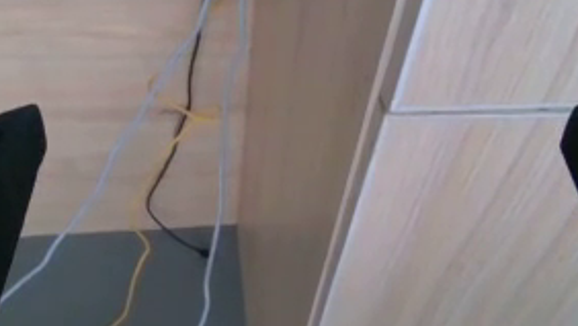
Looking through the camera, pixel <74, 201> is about 116 cm away.
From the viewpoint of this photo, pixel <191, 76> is 97 cm away.
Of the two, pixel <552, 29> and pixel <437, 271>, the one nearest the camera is pixel <552, 29>.
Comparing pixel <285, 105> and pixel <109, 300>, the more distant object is pixel <109, 300>.
